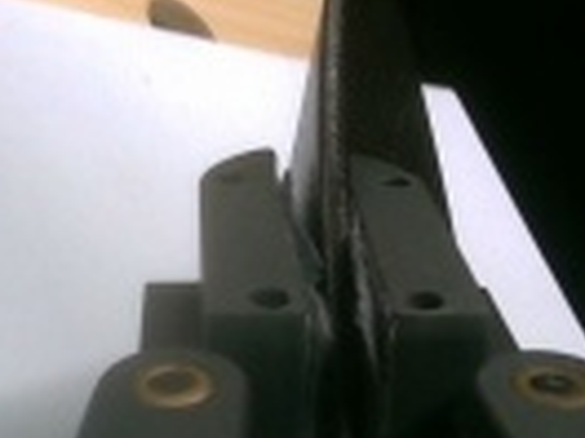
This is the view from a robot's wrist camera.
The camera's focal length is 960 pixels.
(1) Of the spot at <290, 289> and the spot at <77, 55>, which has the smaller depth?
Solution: The spot at <290, 289> is the nearer one.
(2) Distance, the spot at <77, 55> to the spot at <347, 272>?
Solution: 288 mm
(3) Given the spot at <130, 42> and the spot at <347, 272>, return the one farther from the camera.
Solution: My answer is the spot at <130, 42>.
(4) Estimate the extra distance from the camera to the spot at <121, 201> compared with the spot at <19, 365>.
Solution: By about 71 mm.
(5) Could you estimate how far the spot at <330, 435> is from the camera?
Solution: Estimated at 88 mm.
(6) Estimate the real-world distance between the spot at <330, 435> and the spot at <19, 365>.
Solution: That's roughly 199 mm.
